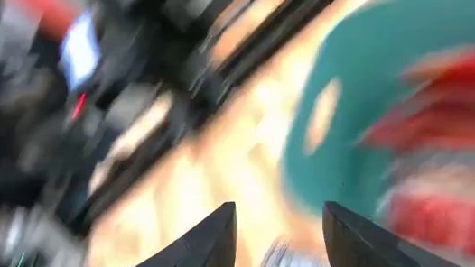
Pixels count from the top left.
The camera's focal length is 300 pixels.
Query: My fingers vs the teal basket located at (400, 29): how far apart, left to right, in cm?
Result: right 11cm
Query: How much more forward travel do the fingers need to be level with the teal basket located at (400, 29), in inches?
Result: 7in
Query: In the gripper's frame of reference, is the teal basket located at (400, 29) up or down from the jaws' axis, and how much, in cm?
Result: up 7cm
